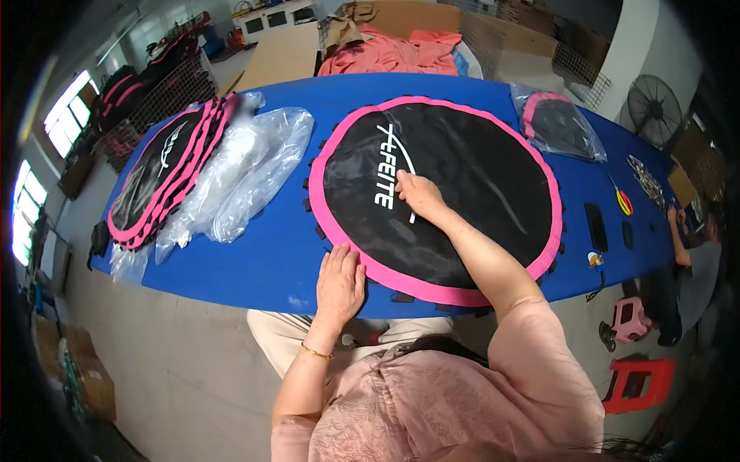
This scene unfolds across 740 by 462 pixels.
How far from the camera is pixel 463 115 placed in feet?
2.469

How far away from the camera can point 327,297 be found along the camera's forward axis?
0.409 meters

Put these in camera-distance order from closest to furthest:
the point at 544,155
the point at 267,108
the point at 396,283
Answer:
the point at 396,283, the point at 544,155, the point at 267,108

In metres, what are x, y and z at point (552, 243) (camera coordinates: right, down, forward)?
(0.442, 0.036, 0.487)

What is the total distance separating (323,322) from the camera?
0.394 metres

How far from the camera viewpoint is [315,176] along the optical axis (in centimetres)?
59.8

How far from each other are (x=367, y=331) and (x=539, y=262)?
0.812 meters

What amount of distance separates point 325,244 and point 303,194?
0.152 metres

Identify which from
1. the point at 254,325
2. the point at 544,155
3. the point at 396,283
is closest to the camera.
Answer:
the point at 396,283

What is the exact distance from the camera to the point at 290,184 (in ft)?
1.922

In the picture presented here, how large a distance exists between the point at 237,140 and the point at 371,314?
58.3cm

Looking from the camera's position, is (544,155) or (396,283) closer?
(396,283)

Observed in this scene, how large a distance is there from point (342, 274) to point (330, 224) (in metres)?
0.141

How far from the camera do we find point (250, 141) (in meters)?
0.570

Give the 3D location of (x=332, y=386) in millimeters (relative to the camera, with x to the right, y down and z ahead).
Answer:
(-103, 353, 441)

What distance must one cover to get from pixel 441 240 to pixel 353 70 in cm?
146.3

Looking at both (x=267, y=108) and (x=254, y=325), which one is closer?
(x=254, y=325)

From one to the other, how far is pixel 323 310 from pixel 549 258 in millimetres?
517

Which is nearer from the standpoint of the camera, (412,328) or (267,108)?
(412,328)

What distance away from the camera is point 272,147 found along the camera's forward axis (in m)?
0.604

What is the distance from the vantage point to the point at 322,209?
0.547 metres

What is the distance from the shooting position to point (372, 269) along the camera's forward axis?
1.567ft

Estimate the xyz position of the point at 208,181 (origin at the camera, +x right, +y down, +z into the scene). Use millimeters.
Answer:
(-450, -125, 500)
